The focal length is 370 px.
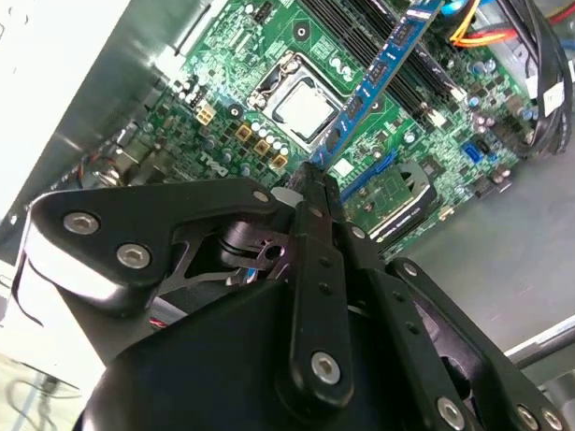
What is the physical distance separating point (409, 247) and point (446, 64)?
160 mm

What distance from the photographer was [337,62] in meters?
0.256

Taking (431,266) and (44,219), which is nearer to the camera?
(44,219)

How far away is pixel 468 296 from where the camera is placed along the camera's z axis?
261 millimetres

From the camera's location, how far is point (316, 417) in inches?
2.40

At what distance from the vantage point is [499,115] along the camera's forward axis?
0.276 meters

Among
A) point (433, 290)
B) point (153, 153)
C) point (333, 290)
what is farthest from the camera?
point (153, 153)

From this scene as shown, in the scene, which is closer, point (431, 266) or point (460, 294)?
point (460, 294)

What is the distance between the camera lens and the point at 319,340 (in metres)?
0.070

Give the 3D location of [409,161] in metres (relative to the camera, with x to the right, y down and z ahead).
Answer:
(0.090, -0.040, 0.273)

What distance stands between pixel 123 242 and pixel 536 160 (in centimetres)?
31.0

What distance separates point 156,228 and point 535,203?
0.275 m

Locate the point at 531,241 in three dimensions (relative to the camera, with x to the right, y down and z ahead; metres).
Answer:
(0.165, 0.018, 0.248)

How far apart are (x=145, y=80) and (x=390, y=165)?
0.613ft

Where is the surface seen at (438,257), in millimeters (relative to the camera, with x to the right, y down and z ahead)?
(125, 35, 306)

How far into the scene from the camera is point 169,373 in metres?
0.058

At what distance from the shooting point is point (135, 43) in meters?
0.163

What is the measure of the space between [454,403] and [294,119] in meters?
0.236

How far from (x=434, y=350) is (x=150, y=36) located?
18.2 cm

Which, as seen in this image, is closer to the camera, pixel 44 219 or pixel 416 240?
pixel 44 219

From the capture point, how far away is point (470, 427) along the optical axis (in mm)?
65

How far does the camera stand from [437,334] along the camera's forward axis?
10.6 cm

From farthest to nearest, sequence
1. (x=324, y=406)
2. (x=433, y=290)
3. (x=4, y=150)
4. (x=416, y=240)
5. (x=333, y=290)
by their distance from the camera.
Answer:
(x=416, y=240) → (x=4, y=150) → (x=433, y=290) → (x=333, y=290) → (x=324, y=406)
